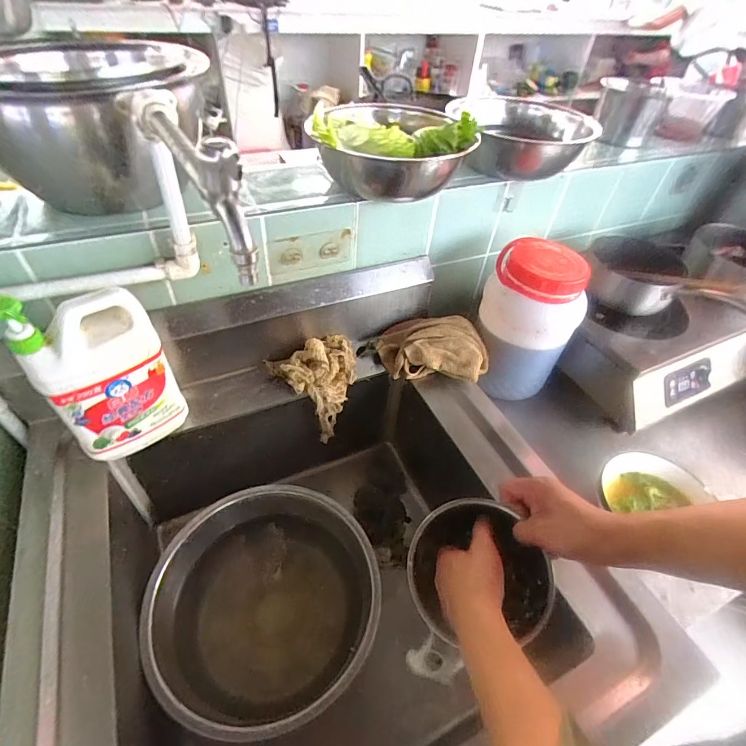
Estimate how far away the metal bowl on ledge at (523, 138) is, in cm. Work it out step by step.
Endpoints: (445, 112), (601, 132)
Real size ≈ 28.4 cm
Apparent size = √((601 - 445)² + (132 - 112)²) = 157 px
Focal length ≈ 420 px
Depth = focal length × real size / apparent size = 420 × 28.4 / 157 = 76.0 cm
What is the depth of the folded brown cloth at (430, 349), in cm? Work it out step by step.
Endpoints: (374, 347), (486, 349)
Real size ≈ 20.8 cm
Apparent size = √((486 - 374)² + (349 - 347)²) = 112 px
Depth = focal length × real size / apparent size = 420 × 20.8 / 112 = 78.0 cm
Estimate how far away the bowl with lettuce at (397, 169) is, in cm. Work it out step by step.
Endpoints: (311, 139), (479, 139)
Real size ≈ 26.7 cm
Apparent size = 479 - 311 = 168 px
Depth = focal length × real size / apparent size = 420 × 26.7 / 168 = 66.8 cm
